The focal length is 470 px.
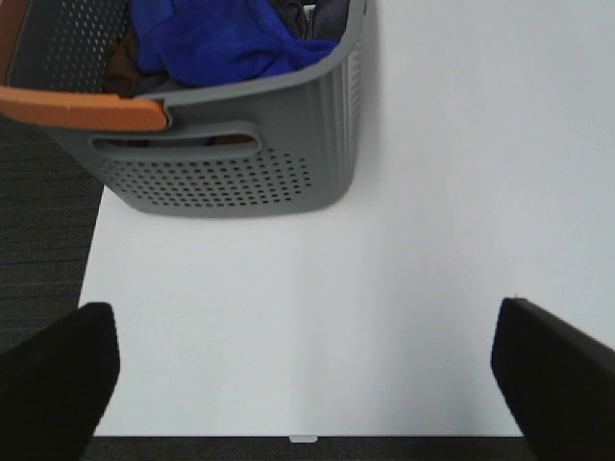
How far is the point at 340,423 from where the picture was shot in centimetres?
37.2

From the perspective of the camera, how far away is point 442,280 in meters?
0.408

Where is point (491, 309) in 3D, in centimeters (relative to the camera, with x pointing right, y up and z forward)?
(15.3, -8.3, 39.2)

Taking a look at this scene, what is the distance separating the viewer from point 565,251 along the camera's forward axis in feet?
1.329

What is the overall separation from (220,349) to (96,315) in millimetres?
316

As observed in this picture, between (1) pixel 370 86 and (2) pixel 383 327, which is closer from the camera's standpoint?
(2) pixel 383 327

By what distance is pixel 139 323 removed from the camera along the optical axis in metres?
0.428

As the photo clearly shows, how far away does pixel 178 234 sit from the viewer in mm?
460

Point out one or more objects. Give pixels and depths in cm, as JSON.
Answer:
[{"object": "orange strip", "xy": [83, 108], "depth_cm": 28.8}, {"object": "grey basket", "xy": [240, 164], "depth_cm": 35.8}, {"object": "towel", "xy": [216, 37], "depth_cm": 45.9}]

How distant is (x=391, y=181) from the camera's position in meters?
0.455

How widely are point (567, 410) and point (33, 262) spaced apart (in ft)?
4.420

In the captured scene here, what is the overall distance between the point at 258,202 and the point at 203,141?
3.65 inches

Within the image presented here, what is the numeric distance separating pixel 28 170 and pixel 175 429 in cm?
119.7

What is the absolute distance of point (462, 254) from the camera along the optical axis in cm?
41.5

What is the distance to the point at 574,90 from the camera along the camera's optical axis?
472 mm

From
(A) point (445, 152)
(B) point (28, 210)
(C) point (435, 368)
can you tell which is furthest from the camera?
(B) point (28, 210)

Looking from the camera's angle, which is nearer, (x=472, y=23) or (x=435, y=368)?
(x=435, y=368)

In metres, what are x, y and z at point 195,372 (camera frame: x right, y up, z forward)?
(-0.093, -0.138, 0.403)
